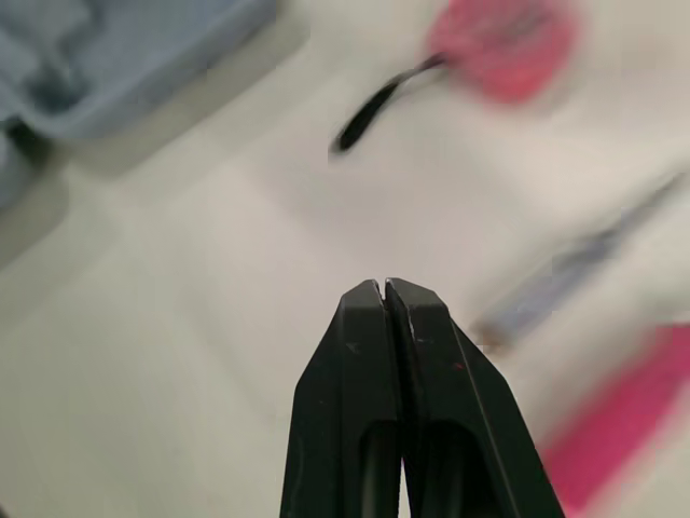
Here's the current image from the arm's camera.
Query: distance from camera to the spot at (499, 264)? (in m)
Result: ~0.164m.
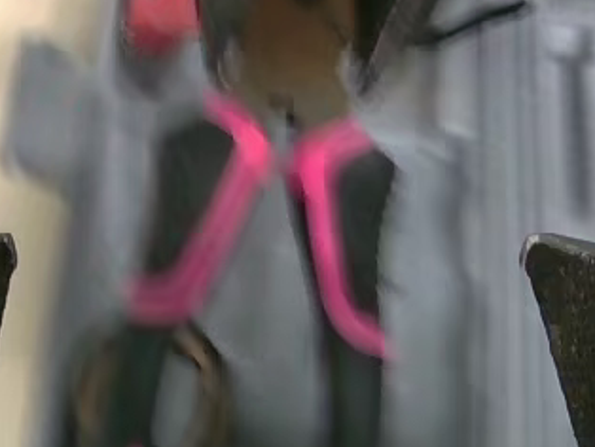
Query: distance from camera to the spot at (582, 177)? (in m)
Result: ~0.232m.
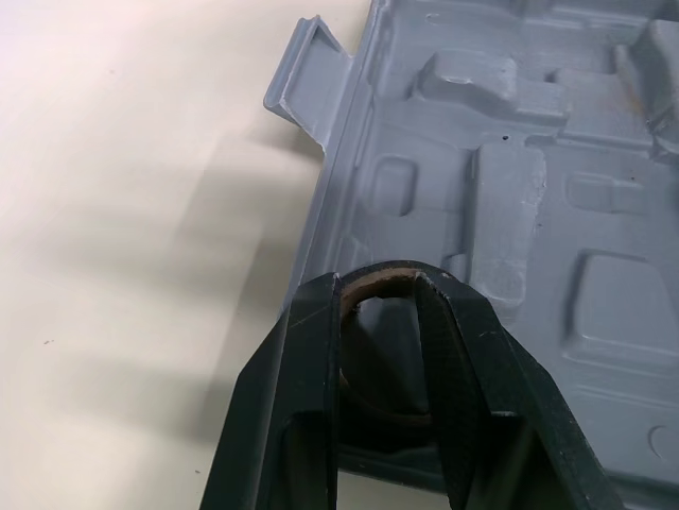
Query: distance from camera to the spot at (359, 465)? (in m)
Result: ~0.079m.
